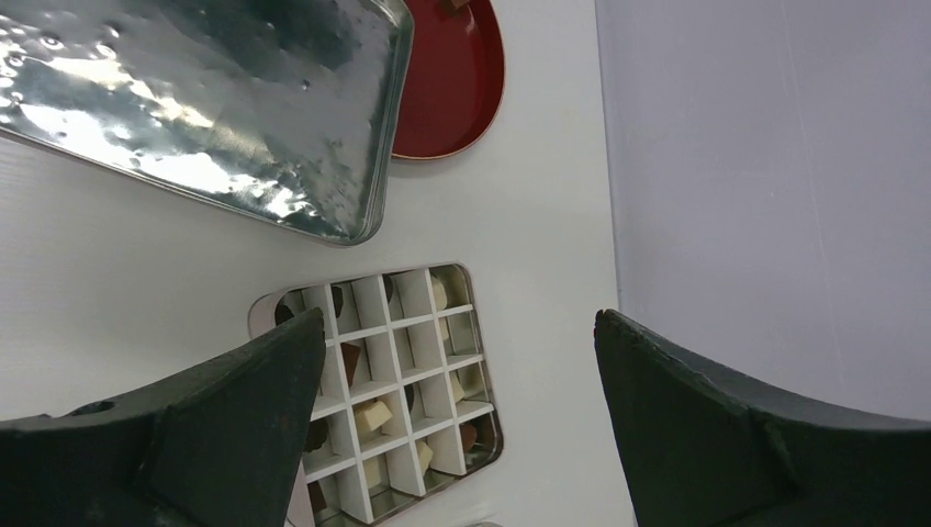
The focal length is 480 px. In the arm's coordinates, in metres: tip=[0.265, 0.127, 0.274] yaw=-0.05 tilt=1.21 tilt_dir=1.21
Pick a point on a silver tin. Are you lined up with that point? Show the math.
Silver tin: at (224, 98)
Where the gripper would land if it went straight down: (233, 346)
Offset right in the picture: about -0.056 m
Offset up in the picture: about 0.101 m
Picture right, in the arm's axes = (cos(yaw), sin(yaw)) = (cos(-0.05), sin(-0.05)) = (0.999, -0.050)
Picture up, in the arm's axes = (-sin(yaw), cos(yaw)) = (0.050, 0.999)
Move = offset right * picture right + offset up * picture up = -0.056 * (0.999, -0.050) + 0.101 * (0.050, 0.999) = (-0.051, 0.104) m
New position = tip + move = (0.265, 0.127) + (-0.051, 0.104) = (0.214, 0.231) m
Length of the move = sqrt((-0.051)^2 + 0.104^2) = 0.116 m
Lined up (within 0.02 m)? 0.116 >= 0.02, so no
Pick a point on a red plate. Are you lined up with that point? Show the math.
Red plate: at (453, 85)
Where the gripper would land if it went straight down: (233, 346)
Offset right in the picture: about 0.198 m
Offset up in the picture: about 0.295 m
Picture right, in the arm's axes = (cos(yaw), sin(yaw)) = (cos(-0.05), sin(-0.05)) = (0.999, -0.050)
Picture up, in the arm's axes = (-sin(yaw), cos(yaw)) = (0.050, 0.999)
Move = offset right * picture right + offset up * picture up = 0.198 * (0.999, -0.050) + 0.295 * (0.050, 0.999) = (0.213, 0.285) m
New position = tip + move = (0.265, 0.127) + (0.213, 0.285) = (0.478, 0.412) m
Length of the move = sqrt(0.213^2 + 0.285^2) = 0.356 m
Lined up (within 0.02 m)? 0.356 >= 0.02, so no
